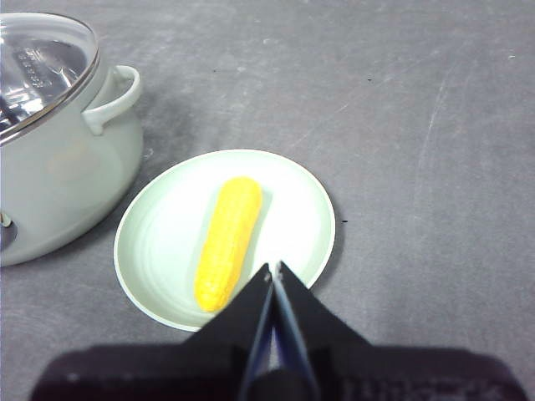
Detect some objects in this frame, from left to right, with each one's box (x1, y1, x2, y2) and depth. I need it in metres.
1. pot with glass lid: [0, 13, 143, 266], 0.304 m
2. light green plate: [114, 150, 335, 331], 0.364 m
3. yellow corn cob: [194, 176, 262, 312], 0.339 m

